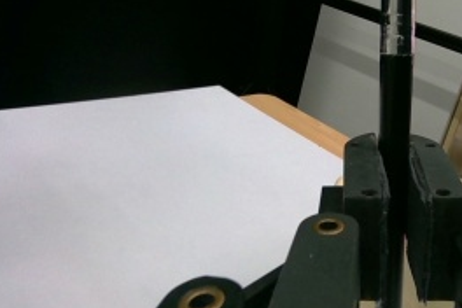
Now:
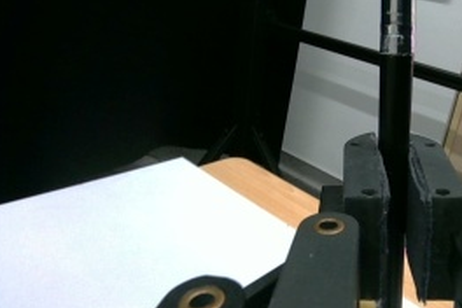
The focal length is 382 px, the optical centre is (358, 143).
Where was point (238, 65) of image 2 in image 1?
[258, 23]
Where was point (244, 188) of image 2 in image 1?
[275, 118]
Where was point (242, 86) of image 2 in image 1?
[260, 45]
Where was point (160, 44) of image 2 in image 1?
out of view
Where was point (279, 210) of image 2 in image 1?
[310, 138]
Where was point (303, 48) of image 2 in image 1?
[324, 9]
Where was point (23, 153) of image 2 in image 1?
[53, 90]
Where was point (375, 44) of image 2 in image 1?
hidden
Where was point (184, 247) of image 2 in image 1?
[231, 152]
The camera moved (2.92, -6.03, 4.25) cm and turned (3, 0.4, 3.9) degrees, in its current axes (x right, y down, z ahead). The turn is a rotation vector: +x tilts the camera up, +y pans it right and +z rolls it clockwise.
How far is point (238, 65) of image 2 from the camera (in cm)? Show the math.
In image 1: (258, 23)
Lens distortion: small
Without the rotation = (258, 23) rotated by (-3, -0.4, -3.9) degrees = (249, 51)
Parallax in y = 51 - 65 = -14 px
Pixels from centre = 51 - 143 = -92 px
Depth = (focal length * move down - pixels from centre * move ahead) / parallax = (382 * (-6.03) - (-92) * 4.25) / (-14) = (-2303.46 - (-391)) / (-14) = -1912.46 / (-14) = 136.6 cm
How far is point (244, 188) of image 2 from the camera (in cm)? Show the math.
In image 1: (275, 118)
Lens distortion: small
Without the rotation = (275, 118) rotated by (-3, -0.4, -3.9) degrees = (272, 144)
Parallax in y = 144 - 188 = -44 px
Pixels from centre = 144 - 143 = 1 px
Depth = (focal length * move down - pixels from centre * move ahead) / parallax = (382 * (-6.03) - 1 * 4.25) / (-44) = (-2303.46 - 4.25) / (-44) = -2307.71 / (-44) = 52.4 cm
